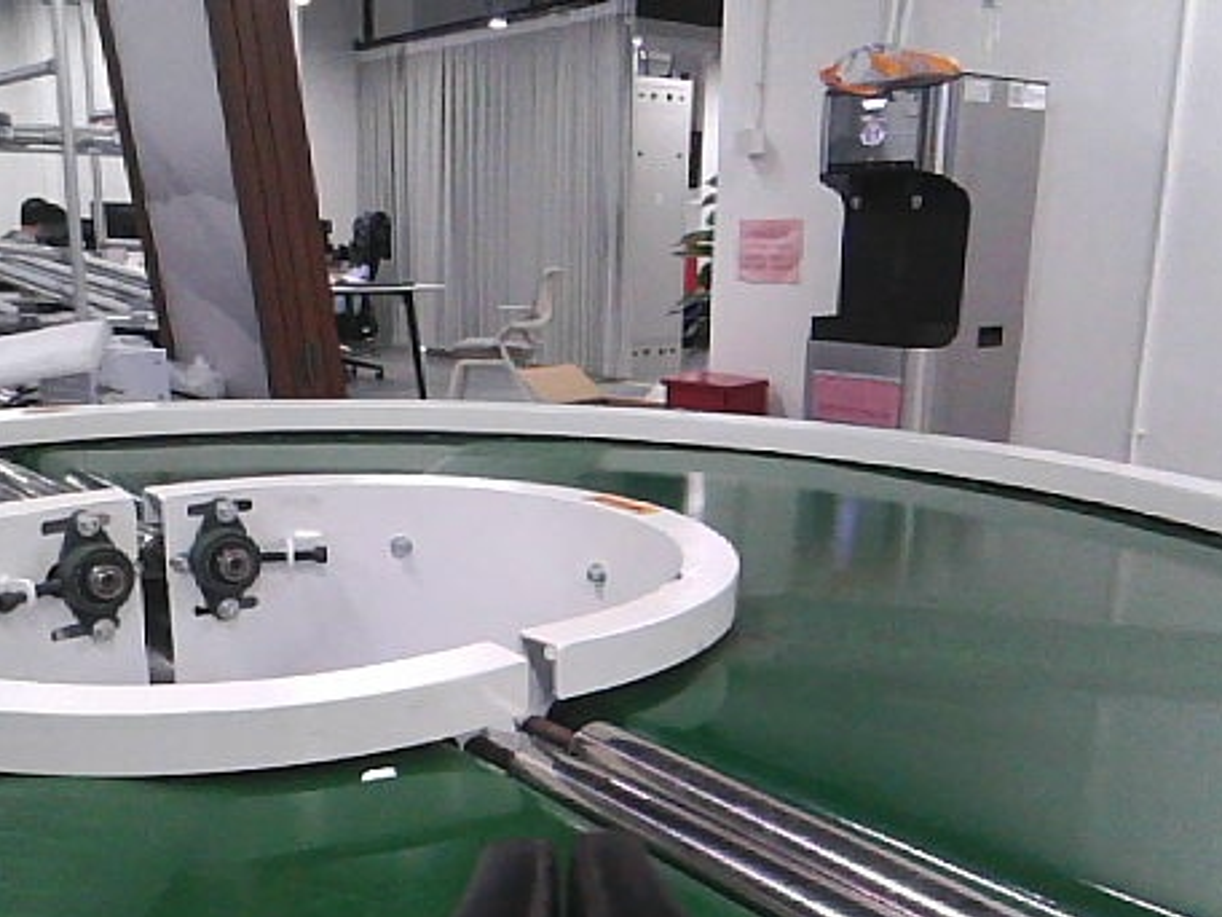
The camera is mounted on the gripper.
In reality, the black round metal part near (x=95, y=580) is 5.8 cm wide.
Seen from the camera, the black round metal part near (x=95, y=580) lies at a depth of 105.6 cm.
